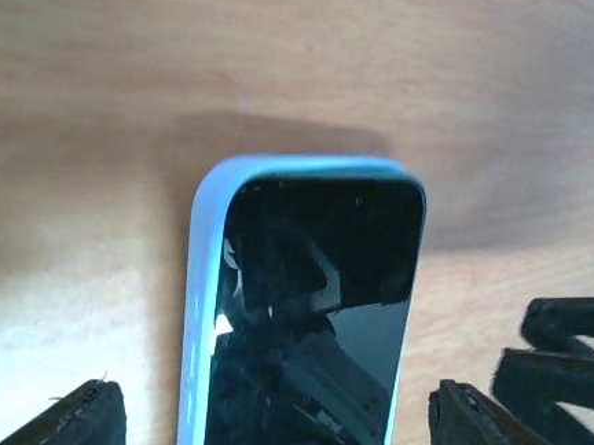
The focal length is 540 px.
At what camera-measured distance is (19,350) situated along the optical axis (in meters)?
0.122

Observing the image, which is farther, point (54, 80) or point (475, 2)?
point (475, 2)

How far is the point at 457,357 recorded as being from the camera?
22.3 centimetres

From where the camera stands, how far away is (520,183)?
0.739 feet

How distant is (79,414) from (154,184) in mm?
66

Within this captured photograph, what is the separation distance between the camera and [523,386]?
5.60 inches

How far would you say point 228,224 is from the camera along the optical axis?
5.02 inches

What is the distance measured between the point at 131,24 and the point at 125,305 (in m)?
0.068

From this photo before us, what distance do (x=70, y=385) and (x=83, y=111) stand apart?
0.219ft

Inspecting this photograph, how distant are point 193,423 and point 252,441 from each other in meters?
0.021

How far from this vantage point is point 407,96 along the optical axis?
178mm

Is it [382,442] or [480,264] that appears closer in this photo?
[382,442]

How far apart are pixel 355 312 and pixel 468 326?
8.3 centimetres

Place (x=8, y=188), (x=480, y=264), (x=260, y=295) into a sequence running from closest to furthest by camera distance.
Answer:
1. (x=8, y=188)
2. (x=260, y=295)
3. (x=480, y=264)

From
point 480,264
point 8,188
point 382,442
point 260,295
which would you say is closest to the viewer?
point 8,188

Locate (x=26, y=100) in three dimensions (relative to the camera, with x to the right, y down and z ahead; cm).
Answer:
(-5.8, -2.6, 11.3)

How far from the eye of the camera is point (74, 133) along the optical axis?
12.0 cm

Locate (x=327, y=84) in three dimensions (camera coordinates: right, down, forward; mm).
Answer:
(9, -41, 158)

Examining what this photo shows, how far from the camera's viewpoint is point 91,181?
0.124 m

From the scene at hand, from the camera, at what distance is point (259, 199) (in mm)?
131

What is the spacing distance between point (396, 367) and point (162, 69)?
11.8 cm

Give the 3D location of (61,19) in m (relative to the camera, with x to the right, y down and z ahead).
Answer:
(-0.051, -0.044, 0.114)

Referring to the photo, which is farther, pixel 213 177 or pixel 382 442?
pixel 382 442
